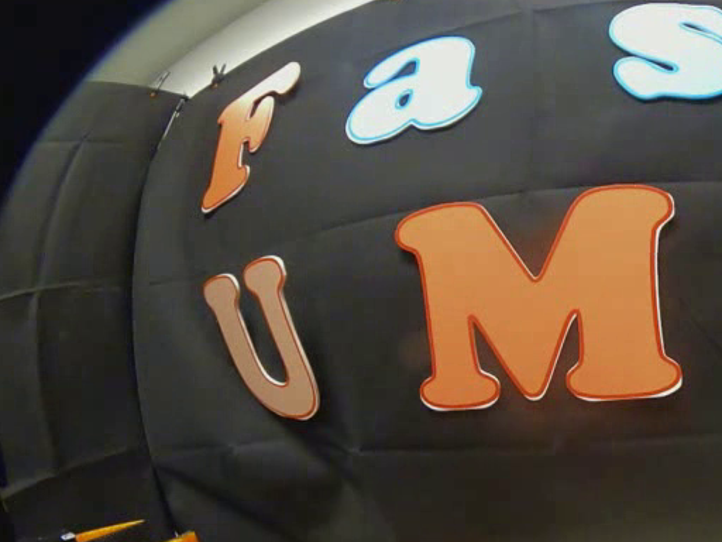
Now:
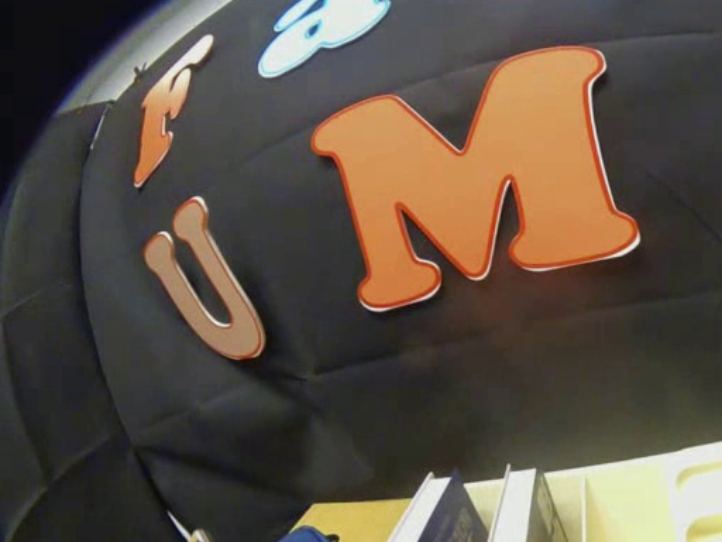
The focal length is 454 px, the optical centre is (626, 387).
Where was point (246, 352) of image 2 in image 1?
[295, 413]
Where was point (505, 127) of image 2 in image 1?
[578, 262]
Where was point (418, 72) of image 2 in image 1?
[504, 182]
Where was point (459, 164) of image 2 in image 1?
[532, 290]
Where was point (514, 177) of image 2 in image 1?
[579, 312]
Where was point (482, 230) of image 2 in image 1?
[545, 356]
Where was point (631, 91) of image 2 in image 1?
[693, 236]
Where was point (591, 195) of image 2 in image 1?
[645, 339]
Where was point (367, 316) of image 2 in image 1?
[424, 411]
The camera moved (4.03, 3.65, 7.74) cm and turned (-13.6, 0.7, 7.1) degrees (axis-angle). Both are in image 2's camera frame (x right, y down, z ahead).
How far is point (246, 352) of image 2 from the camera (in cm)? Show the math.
Same point in image 1: (295, 413)
Lens distortion: too large to triangulate
Depth ≈ 53.2 cm
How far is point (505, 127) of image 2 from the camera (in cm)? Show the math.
Same point in image 1: (578, 262)
Lens distortion: too large to triangulate
Depth ≈ 41.5 cm
